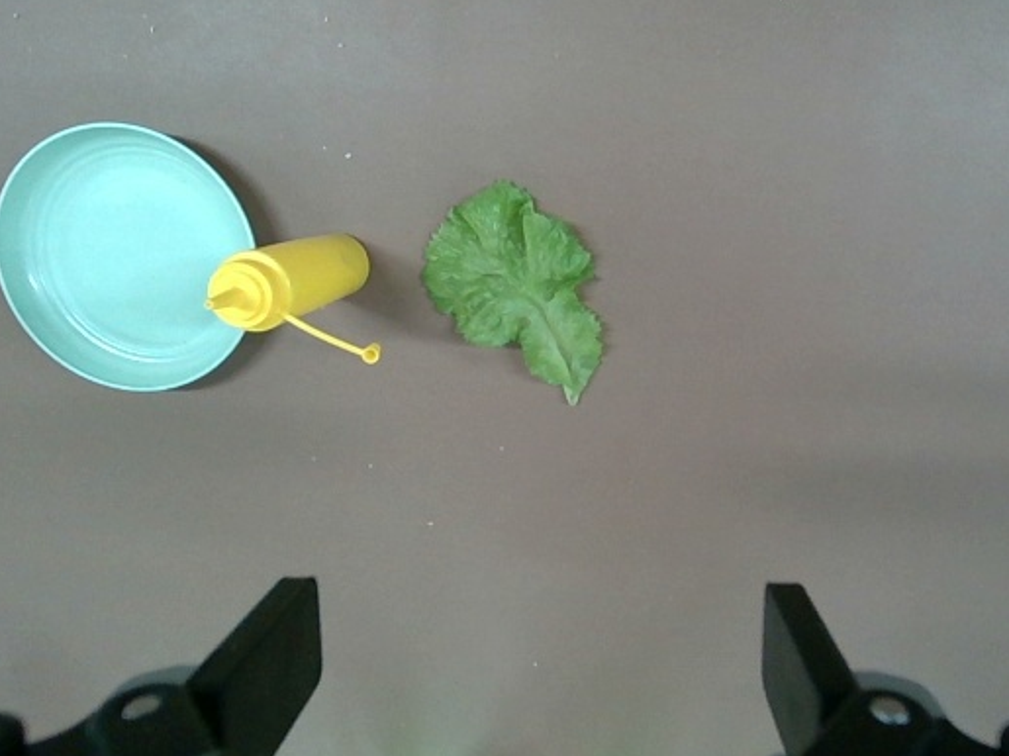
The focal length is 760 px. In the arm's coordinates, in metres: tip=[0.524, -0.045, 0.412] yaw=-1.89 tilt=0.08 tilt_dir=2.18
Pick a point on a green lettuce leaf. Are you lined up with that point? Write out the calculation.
Green lettuce leaf: pixel (508, 267)
Where the gripper would land: (605, 305)
Gap right in the image ≈ -0.070 m
Gap up in the image ≈ 0.030 m
Image right, in the arm's axes = (cos(yaw), sin(yaw)) = (cos(-1.89), sin(-1.89)) = (-0.314, -0.949)
Image up, in the arm's axes = (-sin(yaw), cos(yaw)) = (0.949, -0.314)
Move = gap right × image right + gap up × image up = -0.070 × (-0.314, -0.949) + 0.030 × (0.949, -0.314) = (0.050, 0.057) m
Target = tip + move = (0.524, -0.045) + (0.050, 0.057) = (0.574, 0.012) m
Distance to move = √(0.050² + 0.057²) = 0.076 m
Lined up (within 0.02 m)? 0.076 ≥ 0.02, so no
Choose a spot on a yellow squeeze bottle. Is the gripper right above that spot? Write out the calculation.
Yellow squeeze bottle: pixel (265, 286)
Where the gripper would land: (605, 305)
Gap right in the image ≈ -0.186 m
Gap up in the image ≈ 0.034 m
Image right, in the arm's axes = (cos(yaw), sin(yaw)) = (cos(-1.89), sin(-1.89)) = (-0.314, -0.949)
Image up, in the arm's axes = (-sin(yaw), cos(yaw)) = (0.949, -0.314)
Move = gap right × image right + gap up × image up = -0.186 × (-0.314, -0.949) + 0.034 × (0.949, -0.314) = (0.091, 0.166) m
Target = tip + move = (0.524, -0.045) + (0.091, 0.166) = (0.615, 0.121) m
Distance to move = √(0.091² + 0.166²) = 0.189 m
Lined up (within 0.02 m)? 0.189 ≥ 0.02, so no
